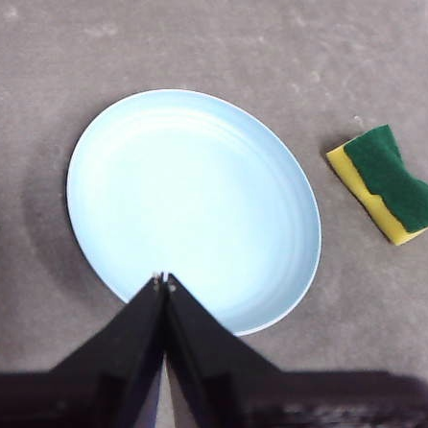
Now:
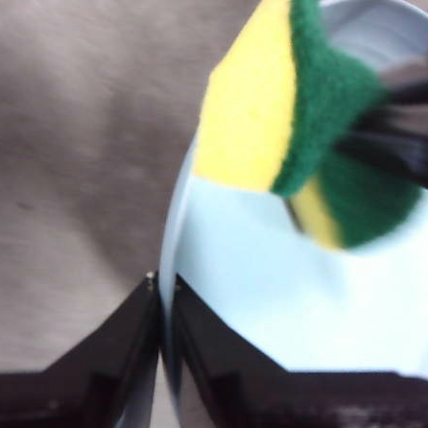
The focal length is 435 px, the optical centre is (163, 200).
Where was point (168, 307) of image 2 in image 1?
on the gripper
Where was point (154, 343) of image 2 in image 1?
on the gripper
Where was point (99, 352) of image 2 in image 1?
on the gripper
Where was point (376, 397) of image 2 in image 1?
on the gripper
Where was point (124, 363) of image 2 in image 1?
on the gripper
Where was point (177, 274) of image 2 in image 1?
on the gripper
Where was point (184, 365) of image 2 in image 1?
on the gripper
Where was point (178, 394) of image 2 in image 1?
on the gripper
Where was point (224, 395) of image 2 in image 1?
on the gripper
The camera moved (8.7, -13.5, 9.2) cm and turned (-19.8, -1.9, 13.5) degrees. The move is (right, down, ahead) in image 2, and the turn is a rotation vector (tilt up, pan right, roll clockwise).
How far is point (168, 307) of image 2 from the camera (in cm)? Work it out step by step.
Match in image 1: it moves with the camera, so can't triangulate
Depth by eye ≈ 11.2 cm
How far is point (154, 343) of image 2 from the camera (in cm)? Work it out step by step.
Match in image 1: it moves with the camera, so can't triangulate
Depth by eye ≈ 11.0 cm
